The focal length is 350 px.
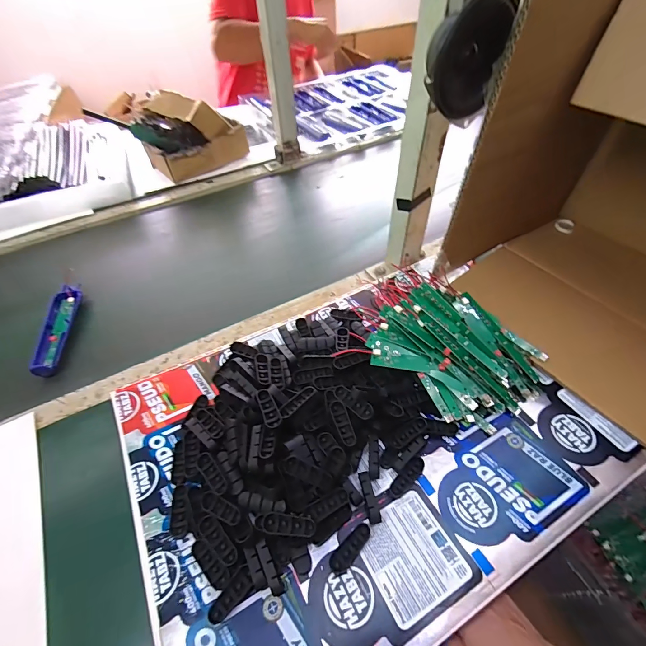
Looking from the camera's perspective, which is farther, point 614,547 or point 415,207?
point 614,547

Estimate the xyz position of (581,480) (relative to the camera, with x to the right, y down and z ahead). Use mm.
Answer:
(261, 159, 351)

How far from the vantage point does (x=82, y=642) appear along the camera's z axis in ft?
0.961

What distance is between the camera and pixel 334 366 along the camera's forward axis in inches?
16.34

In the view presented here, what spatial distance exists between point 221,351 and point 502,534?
0.377 meters

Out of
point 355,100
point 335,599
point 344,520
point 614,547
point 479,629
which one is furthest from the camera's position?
point 355,100

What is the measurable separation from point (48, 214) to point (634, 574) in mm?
1229

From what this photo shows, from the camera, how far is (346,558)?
0.316 m

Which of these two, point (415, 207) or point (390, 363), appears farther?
point (415, 207)

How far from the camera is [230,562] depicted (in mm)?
312

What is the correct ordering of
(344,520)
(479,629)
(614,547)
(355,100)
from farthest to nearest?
(355,100), (614,547), (479,629), (344,520)

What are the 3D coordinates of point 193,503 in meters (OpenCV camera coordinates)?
(-0.126, 0.176, 0.338)

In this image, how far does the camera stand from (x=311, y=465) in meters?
0.342

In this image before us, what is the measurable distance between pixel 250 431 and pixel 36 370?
327 mm

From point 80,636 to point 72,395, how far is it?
262mm

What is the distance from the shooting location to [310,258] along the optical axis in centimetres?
102.4

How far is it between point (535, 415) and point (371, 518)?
0.738ft

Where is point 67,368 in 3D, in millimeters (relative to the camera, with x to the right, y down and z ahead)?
(-365, 66, 498)

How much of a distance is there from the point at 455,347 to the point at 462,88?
0.270 metres

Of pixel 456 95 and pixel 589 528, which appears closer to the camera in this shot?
pixel 456 95

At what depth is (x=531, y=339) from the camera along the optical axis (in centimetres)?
62.1

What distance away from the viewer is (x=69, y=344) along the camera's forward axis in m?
0.514

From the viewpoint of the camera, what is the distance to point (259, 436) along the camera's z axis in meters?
0.356
